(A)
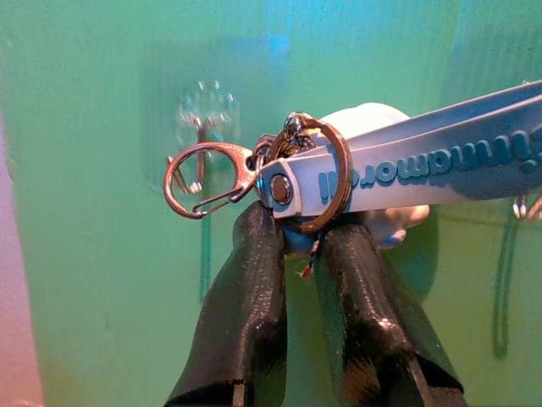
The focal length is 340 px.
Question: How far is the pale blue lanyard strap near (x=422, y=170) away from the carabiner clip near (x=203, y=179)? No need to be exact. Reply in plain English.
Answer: The distance from the pale blue lanyard strap near (x=422, y=170) to the carabiner clip near (x=203, y=179) is 79 mm.

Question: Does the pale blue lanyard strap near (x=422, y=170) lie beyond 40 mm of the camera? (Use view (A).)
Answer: Yes.

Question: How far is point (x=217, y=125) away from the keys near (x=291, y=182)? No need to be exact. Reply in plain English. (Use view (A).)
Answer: The keys near (x=291, y=182) lie at a distance from point (x=217, y=125) of about 48 mm.

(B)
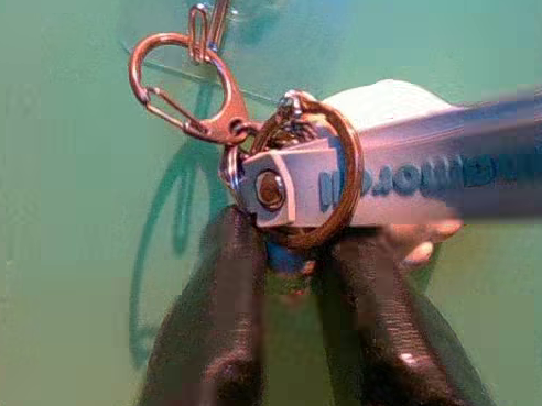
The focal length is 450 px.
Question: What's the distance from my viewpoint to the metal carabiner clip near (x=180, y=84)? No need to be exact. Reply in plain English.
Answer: The camera's distance to the metal carabiner clip near (x=180, y=84) comes out to 111 mm.

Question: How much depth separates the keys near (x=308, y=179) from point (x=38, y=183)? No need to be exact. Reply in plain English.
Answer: The camera's distance to point (x=38, y=183) is greater than its distance to the keys near (x=308, y=179) by 40 mm.

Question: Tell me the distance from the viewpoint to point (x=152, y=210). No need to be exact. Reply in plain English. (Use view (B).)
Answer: Point (x=152, y=210) lies at roughly 120 mm from the camera.

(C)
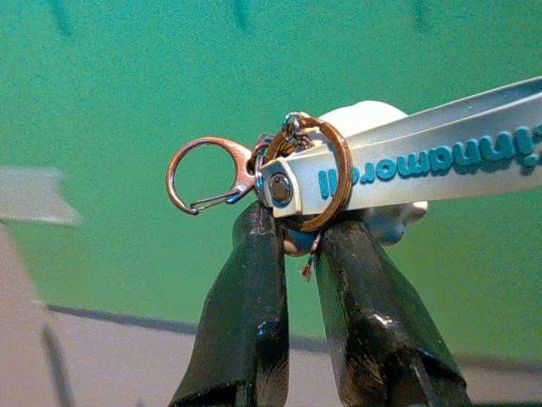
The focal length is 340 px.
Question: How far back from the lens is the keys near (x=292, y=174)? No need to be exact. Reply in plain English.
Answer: The camera sees the keys near (x=292, y=174) at a depth of 89 mm.

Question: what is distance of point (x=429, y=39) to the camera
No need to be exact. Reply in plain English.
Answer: From the viewpoint of this photo, point (x=429, y=39) is 156 mm away.

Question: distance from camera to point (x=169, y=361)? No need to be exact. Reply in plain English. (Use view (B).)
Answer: In camera coordinates, point (x=169, y=361) has a depth of 63 mm.

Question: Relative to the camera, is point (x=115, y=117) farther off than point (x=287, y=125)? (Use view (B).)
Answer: Yes.

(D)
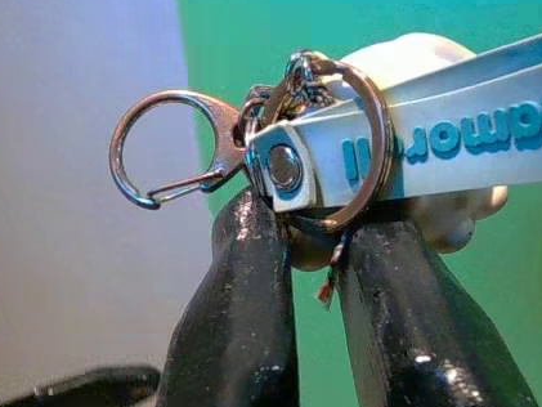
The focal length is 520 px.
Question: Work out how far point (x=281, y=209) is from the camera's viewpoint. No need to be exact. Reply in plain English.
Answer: The picture puts point (x=281, y=209) at a depth of 91 mm.

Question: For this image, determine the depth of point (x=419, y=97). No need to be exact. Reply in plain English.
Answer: Relative to the camera, point (x=419, y=97) sits at a depth of 78 mm.

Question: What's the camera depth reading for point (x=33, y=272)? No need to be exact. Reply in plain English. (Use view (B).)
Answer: Seen from the camera, point (x=33, y=272) lies at a depth of 129 mm.

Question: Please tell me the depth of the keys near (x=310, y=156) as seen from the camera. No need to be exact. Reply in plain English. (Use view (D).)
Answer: The camera sees the keys near (x=310, y=156) at a depth of 88 mm.

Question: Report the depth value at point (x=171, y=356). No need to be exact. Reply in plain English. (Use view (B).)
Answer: Measured from the camera, point (x=171, y=356) is 63 mm away.

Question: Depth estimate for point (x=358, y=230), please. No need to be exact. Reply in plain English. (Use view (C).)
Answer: The range from the camera to point (x=358, y=230) is 82 mm.

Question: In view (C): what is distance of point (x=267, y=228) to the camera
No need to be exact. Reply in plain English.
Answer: From where the picture was taken, point (x=267, y=228) is about 85 mm away.

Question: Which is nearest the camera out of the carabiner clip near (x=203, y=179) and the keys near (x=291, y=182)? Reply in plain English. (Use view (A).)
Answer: Of the carabiner clip near (x=203, y=179) and the keys near (x=291, y=182), the shallower in depth is the keys.

